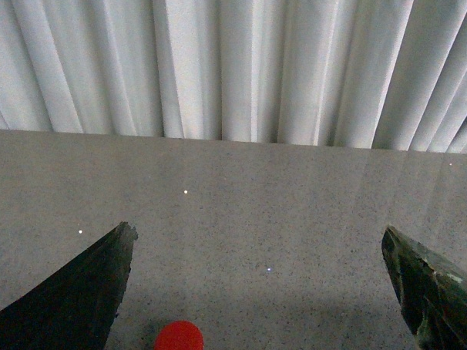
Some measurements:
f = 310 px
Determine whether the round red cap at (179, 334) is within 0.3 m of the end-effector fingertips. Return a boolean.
true
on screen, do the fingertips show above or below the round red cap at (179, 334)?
above
